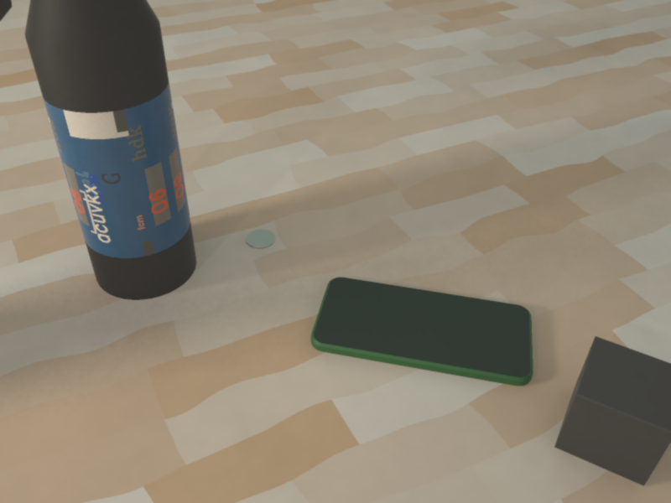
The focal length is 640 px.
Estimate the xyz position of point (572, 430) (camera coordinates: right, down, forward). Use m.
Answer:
(0.134, 0.101, 0.361)

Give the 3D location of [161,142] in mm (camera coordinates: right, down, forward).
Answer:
(-110, -69, 405)

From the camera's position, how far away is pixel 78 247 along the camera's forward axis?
510 mm

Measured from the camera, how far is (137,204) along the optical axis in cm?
41.6

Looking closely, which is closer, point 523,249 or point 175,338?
point 175,338

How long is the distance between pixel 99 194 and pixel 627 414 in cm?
33.5

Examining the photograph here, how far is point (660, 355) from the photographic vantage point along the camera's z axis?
43.5 cm

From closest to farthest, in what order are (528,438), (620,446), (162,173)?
(620,446)
(528,438)
(162,173)

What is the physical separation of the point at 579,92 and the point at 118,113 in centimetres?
56.7

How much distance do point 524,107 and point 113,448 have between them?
55.7cm

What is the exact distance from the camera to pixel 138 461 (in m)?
0.364

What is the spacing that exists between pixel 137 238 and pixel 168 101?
0.310 ft

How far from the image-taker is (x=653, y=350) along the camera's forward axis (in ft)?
1.435

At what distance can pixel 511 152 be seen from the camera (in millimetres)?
638

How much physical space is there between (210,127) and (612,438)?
1.584 feet

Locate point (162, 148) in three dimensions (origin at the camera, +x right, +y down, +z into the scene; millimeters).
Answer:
(-111, -66, 408)

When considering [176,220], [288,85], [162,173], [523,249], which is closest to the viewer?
[162,173]

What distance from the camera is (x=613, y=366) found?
360 mm

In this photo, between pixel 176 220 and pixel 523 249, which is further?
pixel 523 249

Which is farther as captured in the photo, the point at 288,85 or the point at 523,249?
the point at 288,85

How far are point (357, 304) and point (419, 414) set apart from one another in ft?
0.311

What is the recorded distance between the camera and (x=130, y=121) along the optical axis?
38.1 cm

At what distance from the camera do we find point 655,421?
0.332 meters
